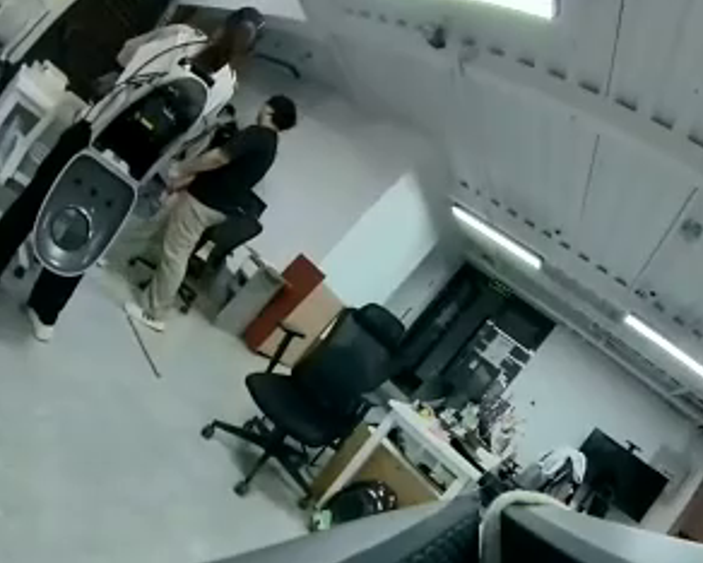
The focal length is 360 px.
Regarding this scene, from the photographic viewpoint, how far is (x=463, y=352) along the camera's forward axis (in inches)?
175.04

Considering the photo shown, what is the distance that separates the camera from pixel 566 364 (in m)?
3.93

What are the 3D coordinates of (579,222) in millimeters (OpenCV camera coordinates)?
(2047, -611, 2914)

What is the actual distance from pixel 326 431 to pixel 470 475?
0.75 meters

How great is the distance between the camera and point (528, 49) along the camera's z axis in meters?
1.96

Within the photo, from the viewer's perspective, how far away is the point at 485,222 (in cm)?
369.9

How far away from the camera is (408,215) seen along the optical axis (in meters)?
4.26

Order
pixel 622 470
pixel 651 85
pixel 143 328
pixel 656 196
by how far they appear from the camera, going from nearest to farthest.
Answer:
pixel 651 85, pixel 656 196, pixel 143 328, pixel 622 470

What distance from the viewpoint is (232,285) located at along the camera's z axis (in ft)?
12.25

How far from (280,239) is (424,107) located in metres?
2.00

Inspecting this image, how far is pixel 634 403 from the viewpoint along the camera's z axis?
3423mm

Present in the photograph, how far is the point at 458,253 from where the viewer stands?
4.89 meters

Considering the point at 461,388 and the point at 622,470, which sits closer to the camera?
the point at 461,388

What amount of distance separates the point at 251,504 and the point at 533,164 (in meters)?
3.19

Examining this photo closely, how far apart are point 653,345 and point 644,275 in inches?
42.01

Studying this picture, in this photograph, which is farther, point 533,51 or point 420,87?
point 420,87

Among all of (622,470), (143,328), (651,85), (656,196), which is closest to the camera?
(651,85)

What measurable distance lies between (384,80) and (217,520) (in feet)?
13.04

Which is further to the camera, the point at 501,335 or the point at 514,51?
the point at 501,335

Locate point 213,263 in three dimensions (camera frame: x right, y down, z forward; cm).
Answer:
(-117.6, -16.1, 323.3)

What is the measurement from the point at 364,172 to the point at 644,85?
2906 mm

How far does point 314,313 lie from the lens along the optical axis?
3812 millimetres

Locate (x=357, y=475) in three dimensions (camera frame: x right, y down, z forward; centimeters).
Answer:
(-1.7, 104.5, 186.0)
